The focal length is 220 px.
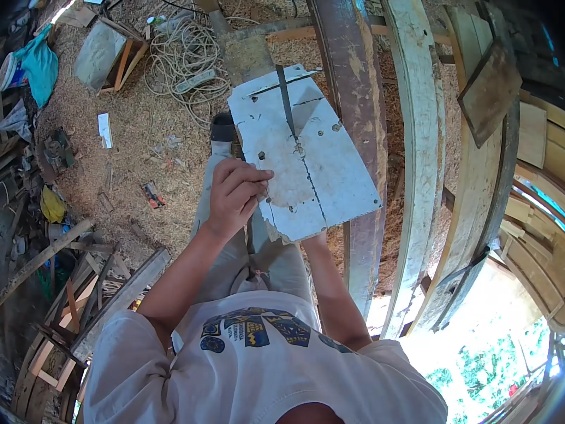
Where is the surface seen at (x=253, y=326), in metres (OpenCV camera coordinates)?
(-0.039, 0.157, 0.266)

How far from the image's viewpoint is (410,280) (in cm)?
78.9

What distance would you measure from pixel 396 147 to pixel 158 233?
1.538 meters

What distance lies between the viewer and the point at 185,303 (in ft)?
1.128

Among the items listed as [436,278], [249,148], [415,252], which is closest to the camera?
[249,148]

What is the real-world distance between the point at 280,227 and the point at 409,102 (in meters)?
0.465

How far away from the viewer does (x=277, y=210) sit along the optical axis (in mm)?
334

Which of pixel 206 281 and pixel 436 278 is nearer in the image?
pixel 206 281

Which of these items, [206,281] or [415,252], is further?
[415,252]

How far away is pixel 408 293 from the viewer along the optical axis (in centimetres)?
84.2

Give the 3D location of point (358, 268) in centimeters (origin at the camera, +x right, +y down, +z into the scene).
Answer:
(26.4, 19.4, 70.6)

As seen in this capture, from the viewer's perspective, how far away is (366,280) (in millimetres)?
749

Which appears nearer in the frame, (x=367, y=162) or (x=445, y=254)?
(x=367, y=162)

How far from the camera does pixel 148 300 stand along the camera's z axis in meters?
0.315

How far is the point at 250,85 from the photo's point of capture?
0.402 meters

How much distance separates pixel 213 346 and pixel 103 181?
4.723 feet

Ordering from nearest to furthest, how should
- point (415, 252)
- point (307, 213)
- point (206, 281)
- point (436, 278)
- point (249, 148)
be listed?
point (307, 213), point (249, 148), point (206, 281), point (415, 252), point (436, 278)

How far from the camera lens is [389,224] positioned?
109.7 cm

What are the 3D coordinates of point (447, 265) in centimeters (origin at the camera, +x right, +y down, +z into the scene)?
(76.7, 23.6, 76.6)

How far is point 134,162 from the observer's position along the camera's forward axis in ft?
3.445

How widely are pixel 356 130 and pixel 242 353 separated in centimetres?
48.1

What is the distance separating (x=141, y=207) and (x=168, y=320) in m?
1.175

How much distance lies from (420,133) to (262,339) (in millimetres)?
595
